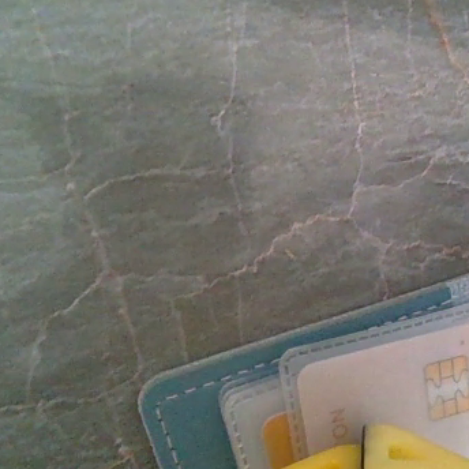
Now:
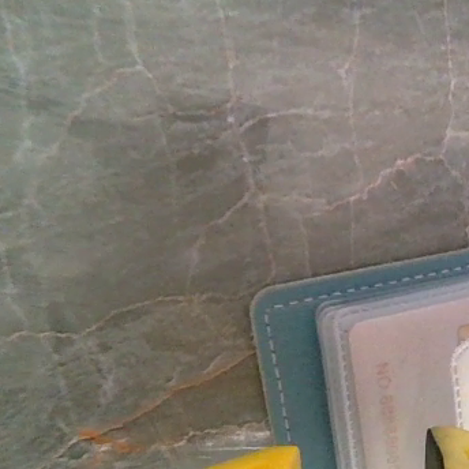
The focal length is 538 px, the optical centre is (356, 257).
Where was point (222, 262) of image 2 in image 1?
[72, 360]
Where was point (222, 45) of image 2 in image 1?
[53, 93]
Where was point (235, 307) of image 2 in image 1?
[93, 412]
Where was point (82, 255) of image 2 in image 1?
out of view
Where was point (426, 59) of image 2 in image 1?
[325, 100]
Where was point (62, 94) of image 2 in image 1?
out of view
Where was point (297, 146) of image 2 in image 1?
[163, 214]
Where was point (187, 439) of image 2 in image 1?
out of view
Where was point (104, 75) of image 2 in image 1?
out of view
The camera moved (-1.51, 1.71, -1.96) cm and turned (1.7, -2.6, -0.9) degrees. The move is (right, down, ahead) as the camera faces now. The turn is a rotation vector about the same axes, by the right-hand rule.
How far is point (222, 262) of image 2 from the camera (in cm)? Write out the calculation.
In image 1: (72, 360)
Lens distortion: small
Corrected for the turn = (72, 360) rotated by (-1.7, 2.6, 0.9) degrees = (99, 370)
Disparity in x = 99 − 222 = -123 px
Pixels from centre = 99 − 356 = -257 px
Depth = (focal length × move right − pixels from centre × move ahead) ÷ disparity = (538 × (-1.51) − (-257) × (-1.96)) ÷ (-123) = (-812.38 − 503.72) ÷ (-123) = -1316.1 ÷ (-123) = 10.7 cm
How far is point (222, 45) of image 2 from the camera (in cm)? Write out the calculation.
In image 1: (53, 93)
Lens distortion: small
Corrected for the turn = (53, 93) rotated by (-1.7, 2.6, 0.9) degrees = (89, 110)
Disparity in x = 89 − 222 = -133 px
Pixels from centre = 89 − 356 = -267 px
Depth = (focal length × move right − pixels from centre × move ahead) ÷ disparity = (538 × (-1.51) − (-267) × (-1.96)) ÷ (-133) = (-812.38 − 523.32) ÷ (-133) = -1335.7 ÷ (-133) = 10.0 cm
